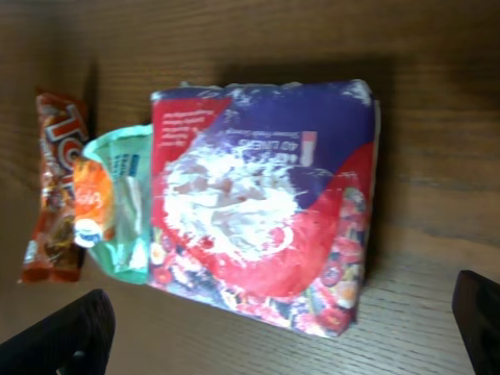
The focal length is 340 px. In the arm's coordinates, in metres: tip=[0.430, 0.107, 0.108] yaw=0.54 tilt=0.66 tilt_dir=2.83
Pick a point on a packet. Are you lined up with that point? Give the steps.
Packet: pixel (52, 258)
Spot straight below the gripper: (338, 270)
Error right in the picture ≈ -0.264 m
Error up in the picture ≈ -0.020 m (measured parallel to the ground, though from here the point appears above the landing spot)
Picture right, in the arm's axes = (cos(yaw), sin(yaw)) = (cos(0.54), sin(0.54)) = (0.858, 0.514)
Picture up, in the arm's axes = (-sin(yaw), cos(yaw)) = (-0.514, 0.858)
Move = error right × picture right + error up × picture up = -0.264 × (0.858, 0.514) + (-0.020) × (-0.514, 0.858) = (-0.216, -0.153) m
Target = tip + move = (0.430, 0.107) + (-0.216, -0.153) = (0.214, -0.046) m
Distance to move = √((-0.216)² + (-0.153)²) = 0.265 m
Lined up (within 0.02 m)? 0.265 ≥ 0.02, so no
